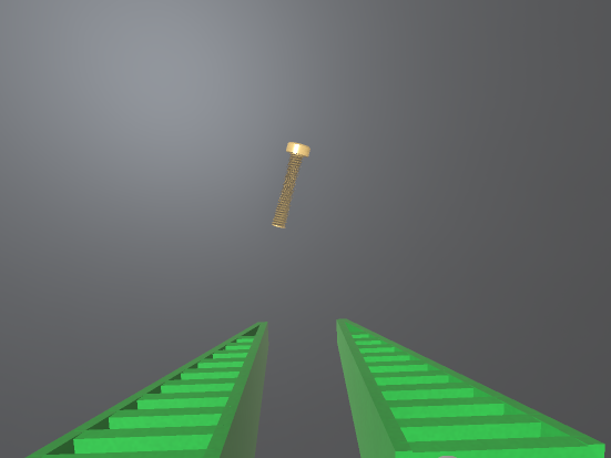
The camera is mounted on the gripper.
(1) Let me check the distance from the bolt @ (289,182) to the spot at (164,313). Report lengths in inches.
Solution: 6.2 inches
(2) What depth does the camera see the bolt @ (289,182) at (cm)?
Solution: 31.9 centimetres
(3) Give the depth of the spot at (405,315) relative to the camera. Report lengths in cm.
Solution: 34.7 centimetres
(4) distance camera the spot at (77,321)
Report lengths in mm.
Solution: 341 millimetres
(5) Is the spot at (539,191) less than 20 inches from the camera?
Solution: Yes
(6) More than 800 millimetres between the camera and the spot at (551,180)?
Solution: No
